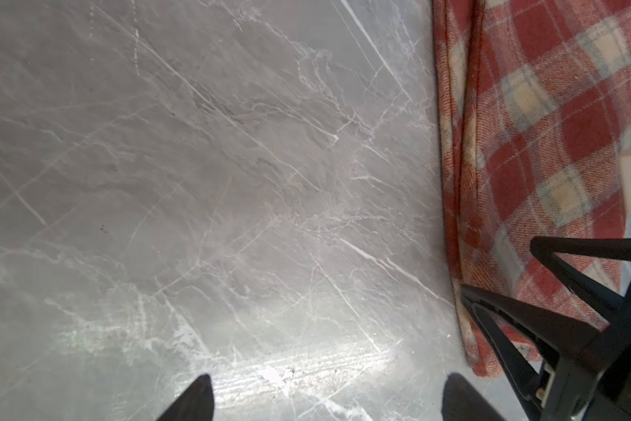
- What's the left-right and up-down distance between where the gripper is pointing and the plaid cloth @ (546, 19), in cm?
- Right 18.7 cm, up 11.2 cm.
- Suppose you drive the end effector forward by 10 cm. Would you still come up short of the plaid cloth @ (546, 19)?
- Yes.
